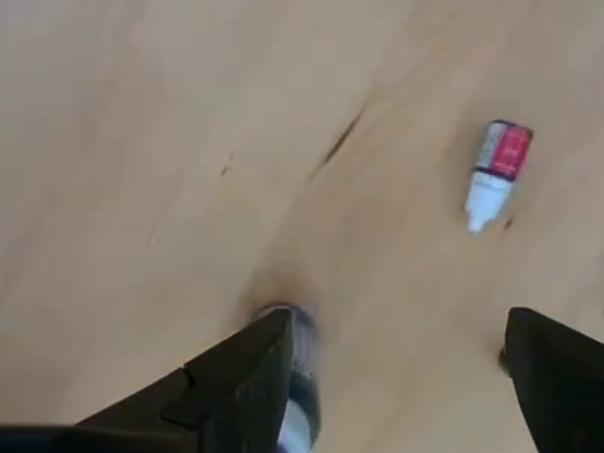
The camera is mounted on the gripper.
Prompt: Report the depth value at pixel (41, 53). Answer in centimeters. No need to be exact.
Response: 21

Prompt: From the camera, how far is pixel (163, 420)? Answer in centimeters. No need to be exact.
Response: 6

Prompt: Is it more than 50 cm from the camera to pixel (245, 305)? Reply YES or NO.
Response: NO.

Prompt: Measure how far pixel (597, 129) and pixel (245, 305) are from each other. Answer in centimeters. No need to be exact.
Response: 19

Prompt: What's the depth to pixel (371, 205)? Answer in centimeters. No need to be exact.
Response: 23

